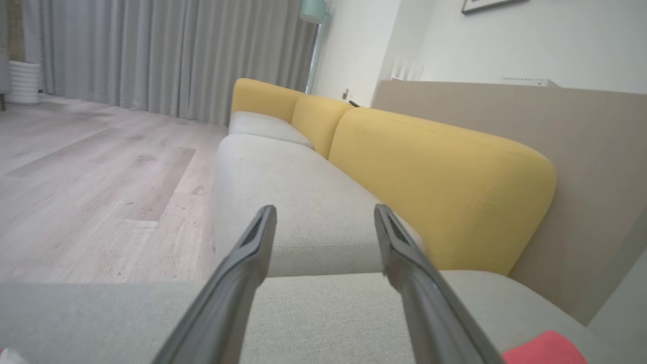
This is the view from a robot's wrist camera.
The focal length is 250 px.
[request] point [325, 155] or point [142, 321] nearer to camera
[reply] point [142, 321]
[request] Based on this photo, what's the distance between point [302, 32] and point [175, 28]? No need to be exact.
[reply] 1.5 meters
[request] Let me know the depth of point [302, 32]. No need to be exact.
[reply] 3.1 meters
